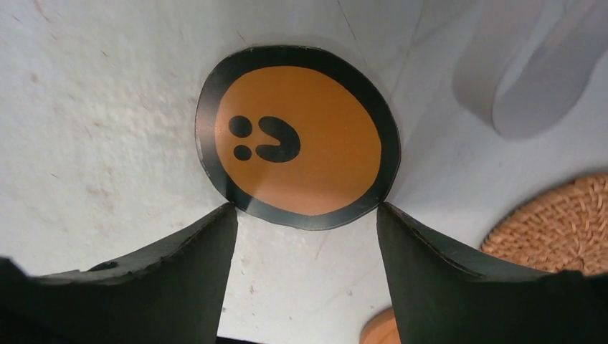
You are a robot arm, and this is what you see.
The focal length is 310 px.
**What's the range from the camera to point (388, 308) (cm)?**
19.3cm

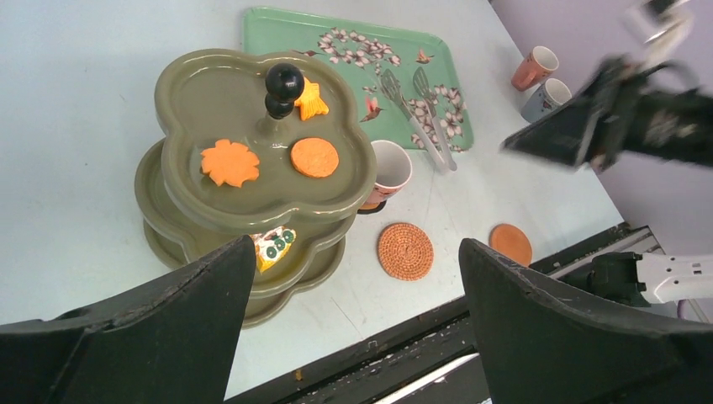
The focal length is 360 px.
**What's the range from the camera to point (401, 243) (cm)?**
60.6cm

